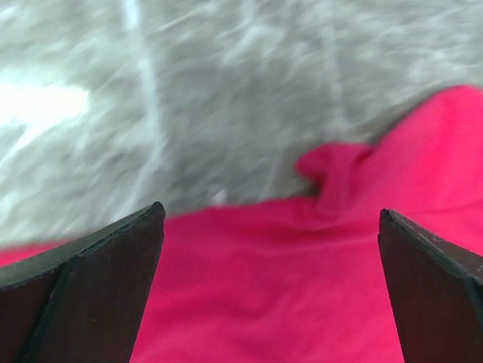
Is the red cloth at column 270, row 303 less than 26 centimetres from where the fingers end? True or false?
true
